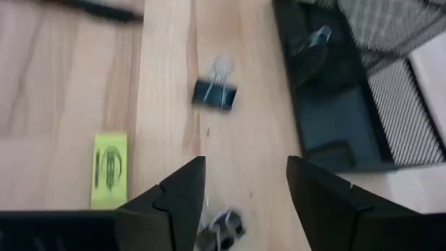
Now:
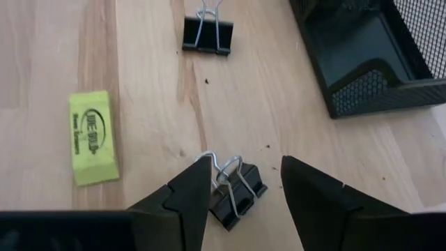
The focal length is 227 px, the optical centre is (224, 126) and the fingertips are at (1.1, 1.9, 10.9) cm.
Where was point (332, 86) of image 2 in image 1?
[310, 148]
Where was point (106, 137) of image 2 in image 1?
[121, 174]
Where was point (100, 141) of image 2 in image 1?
[116, 178]
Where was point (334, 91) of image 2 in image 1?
[310, 152]
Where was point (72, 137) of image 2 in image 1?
[94, 171]
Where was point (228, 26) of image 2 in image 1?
[233, 89]
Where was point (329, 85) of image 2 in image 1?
[307, 147]
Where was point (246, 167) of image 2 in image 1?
[232, 215]
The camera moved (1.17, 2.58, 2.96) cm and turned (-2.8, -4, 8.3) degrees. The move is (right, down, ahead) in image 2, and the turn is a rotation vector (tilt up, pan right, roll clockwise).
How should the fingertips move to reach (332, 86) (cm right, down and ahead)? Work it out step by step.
Match in image 1: (310, 148)
Lens distortion: small
Corrected for the turn = (310, 148) rotated by (2.8, 4, -8.3) degrees = (330, 123)
Shift in y = 123 - 86 = 37 px
Pixels from centre = 123 - 126 = -3 px
Depth = (focal length × move down - pixels from centre × move ahead) / shift = (227 × 2.58 - (-3) × 2.96) / 37 = (585.66 - (-8.88)) / 37 = 594.54 / 37 = 16.1 cm
Right of the camera ≈ 7.8 cm
Down from the camera ≈ -2.9 cm
From the fingertips = (right, down, depth) - fingertips = (7.8, -2.9, 16.1) - (1.1, 1.9, 10.9) = (6.7, -4.8, 5.2) cm
If I closed now, would that point be between the fingertips? no
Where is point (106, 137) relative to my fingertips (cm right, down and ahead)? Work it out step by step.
Match in image 1: (121, 174)
Lens distortion: small
Corrected for the turn = (121, 174) rotated by (2.8, 4, -8.3) degrees = (147, 174)
Shift in x = 147 - 106 = 41 px
Pixels from centre = 147 - 224 = -77 px
Depth = (focal length × move right - pixels from centre × move ahead) / shift = (227 × 1.17 - (-77) × 2.96) / 41 = (265.59 - (-227.92)) / 41 = 493.51 / 41 = 12.0 cm
Right of the camera = (x - centre x) × depth / focal length = (106 - 224) × 12.0 / 227 = -6.2 cm
Down from the camera = (y - centre y) × depth / focal length = (137 - 126) × 12.0 / 227 = 0.6 cm
From the fingertips = (right, down, depth) - fingertips = (-6.2, 0.6, 12.0) - (1.1, 1.9, 10.9) = (-7.3, -1.3, 1.1) cm
If I closed now, would that point be between the fingertips? no
